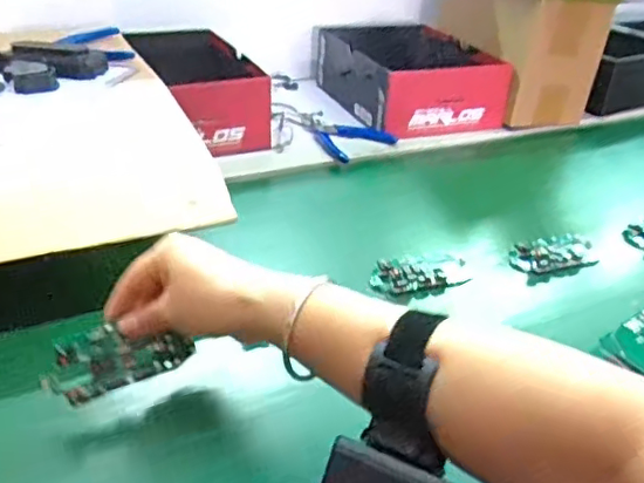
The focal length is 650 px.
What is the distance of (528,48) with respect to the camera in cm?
83.3

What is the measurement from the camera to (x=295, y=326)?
1.178 ft

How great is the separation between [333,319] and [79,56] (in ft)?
1.549

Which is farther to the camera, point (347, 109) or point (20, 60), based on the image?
point (347, 109)

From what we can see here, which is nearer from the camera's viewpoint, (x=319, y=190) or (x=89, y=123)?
(x=89, y=123)

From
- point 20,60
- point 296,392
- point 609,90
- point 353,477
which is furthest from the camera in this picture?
point 609,90

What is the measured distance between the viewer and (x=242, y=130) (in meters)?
0.762

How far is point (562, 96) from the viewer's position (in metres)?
0.875

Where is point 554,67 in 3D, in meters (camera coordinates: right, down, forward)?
(0.301, -0.225, 0.848)

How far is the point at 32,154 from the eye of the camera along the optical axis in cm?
57.9

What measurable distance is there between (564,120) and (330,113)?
32.6 centimetres

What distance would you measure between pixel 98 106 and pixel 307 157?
24.9 cm

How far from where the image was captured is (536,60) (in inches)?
33.12

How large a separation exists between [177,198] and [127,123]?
0.373ft

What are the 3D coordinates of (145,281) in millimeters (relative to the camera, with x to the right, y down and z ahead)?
(-114, 26, 425)

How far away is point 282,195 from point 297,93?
152 millimetres

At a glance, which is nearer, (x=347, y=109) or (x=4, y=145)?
(x=4, y=145)

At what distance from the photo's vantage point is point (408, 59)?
0.870 m

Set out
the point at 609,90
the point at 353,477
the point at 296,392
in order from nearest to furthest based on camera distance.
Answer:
the point at 353,477
the point at 296,392
the point at 609,90

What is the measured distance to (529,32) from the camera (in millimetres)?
819

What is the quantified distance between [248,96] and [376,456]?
0.515 m

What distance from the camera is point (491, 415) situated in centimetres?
30.1

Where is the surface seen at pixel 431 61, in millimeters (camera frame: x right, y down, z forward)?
(145, -238, 869)
